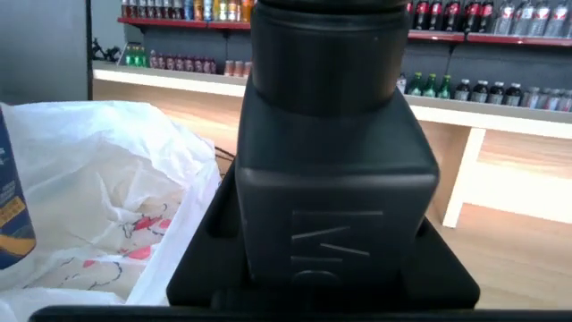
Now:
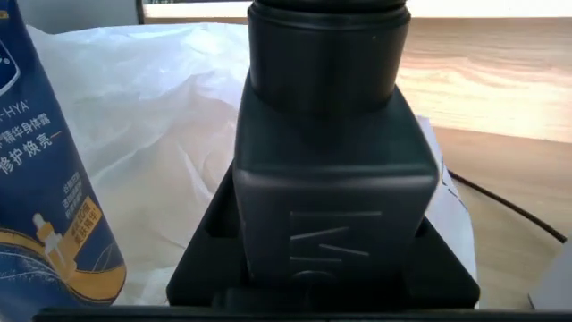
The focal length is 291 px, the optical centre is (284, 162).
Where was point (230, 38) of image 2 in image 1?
[126, 111]
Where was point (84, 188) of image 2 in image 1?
[16, 190]
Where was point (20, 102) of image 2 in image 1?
out of view
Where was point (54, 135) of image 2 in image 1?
[5, 160]
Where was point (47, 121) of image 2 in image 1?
[3, 151]
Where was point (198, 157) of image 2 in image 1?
[109, 183]
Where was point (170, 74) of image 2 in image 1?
[85, 130]
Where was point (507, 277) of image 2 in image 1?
hidden
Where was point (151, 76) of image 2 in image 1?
[73, 130]
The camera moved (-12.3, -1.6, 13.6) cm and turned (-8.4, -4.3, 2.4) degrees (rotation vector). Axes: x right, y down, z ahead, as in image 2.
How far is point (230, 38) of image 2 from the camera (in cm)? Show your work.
Match in image 1: (126, 111)
Lens distortion: small
Corrected for the turn = (126, 111) rotated by (8.4, 4.3, -2.4) degrees = (145, 75)
Shift in x = 145 − 230 = -85 px
Pixels from centre = 145 − 284 = -139 px
Depth = (focal length × move right − pixels from centre × move ahead) ÷ shift = (291 × (-12.3) − (-139) × 13.6) ÷ (-85) = (-3579.3 − (-1890.4)) ÷ (-85) = -1688.9 ÷ (-85) = 19.9 cm
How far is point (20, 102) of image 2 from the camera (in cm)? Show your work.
Match in image 1: out of view, so can't triangulate
Depth ≈ 12.4 cm
